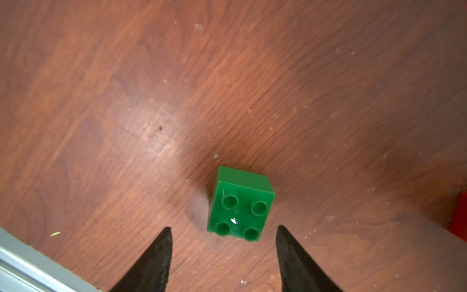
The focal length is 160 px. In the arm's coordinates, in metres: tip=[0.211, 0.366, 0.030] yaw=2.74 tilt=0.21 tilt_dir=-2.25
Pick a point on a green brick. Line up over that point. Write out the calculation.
Green brick: pixel (240, 204)
Where the gripper would land: (226, 236)
Gap right in the image ≈ 0.007 m
Gap up in the image ≈ 0.019 m
Image right, in the arm's axes = (cos(yaw), sin(yaw)) = (cos(2.74), sin(2.74)) = (-0.920, 0.391)
Image up, in the arm's axes = (-sin(yaw), cos(yaw)) = (-0.391, -0.920)
Move = gap right × image right + gap up × image up = 0.007 × (-0.920, 0.391) + 0.019 × (-0.391, -0.920) = (-0.014, -0.015) m
Target = tip + move = (0.211, 0.366) + (-0.014, -0.015) = (0.197, 0.351) m
Distance to move = √((-0.014)² + (-0.015)²) = 0.021 m
Lined up before moving (within 0.02 m)? 0.021 ≥ 0.02, so no
